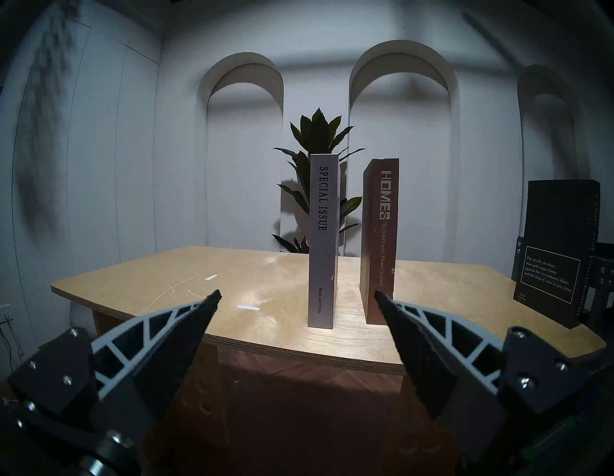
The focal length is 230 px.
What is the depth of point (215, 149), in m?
2.059
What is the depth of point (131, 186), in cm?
178.4
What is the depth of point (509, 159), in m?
1.411
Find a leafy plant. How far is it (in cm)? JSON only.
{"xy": [316, 136], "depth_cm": 138.8}
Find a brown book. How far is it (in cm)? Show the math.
Pixel: (380, 177)
Edge pixels: (376, 324), (381, 158)
Size in the image = √((381 − 376)² + (324 − 158)²) = 166 px
Actual size ≈ 26.9 cm
Depth = focal length × actual size ÷ size in the image = 230 × 26.9 ÷ 166 = 37.3 cm
